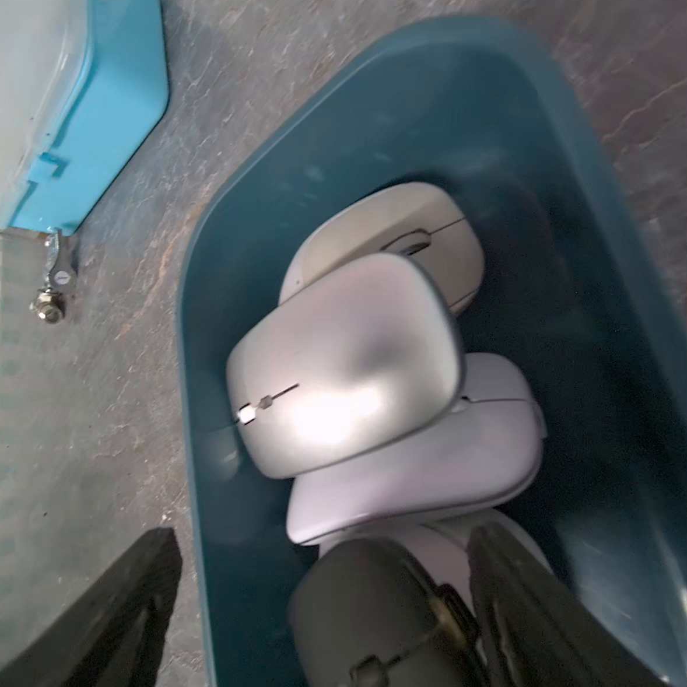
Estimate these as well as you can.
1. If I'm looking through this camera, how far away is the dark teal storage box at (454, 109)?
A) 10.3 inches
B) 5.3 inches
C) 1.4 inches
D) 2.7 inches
B
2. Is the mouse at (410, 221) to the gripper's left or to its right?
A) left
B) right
B
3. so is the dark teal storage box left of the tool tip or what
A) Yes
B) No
B
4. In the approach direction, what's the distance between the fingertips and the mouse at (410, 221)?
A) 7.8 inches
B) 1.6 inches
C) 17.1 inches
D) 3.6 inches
D
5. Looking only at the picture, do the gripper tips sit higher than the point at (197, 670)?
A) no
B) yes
B
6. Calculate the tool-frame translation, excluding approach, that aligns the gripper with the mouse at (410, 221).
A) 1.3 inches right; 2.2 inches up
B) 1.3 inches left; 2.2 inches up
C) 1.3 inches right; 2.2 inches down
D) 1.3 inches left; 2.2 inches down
A
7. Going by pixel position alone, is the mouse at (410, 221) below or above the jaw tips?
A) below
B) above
B
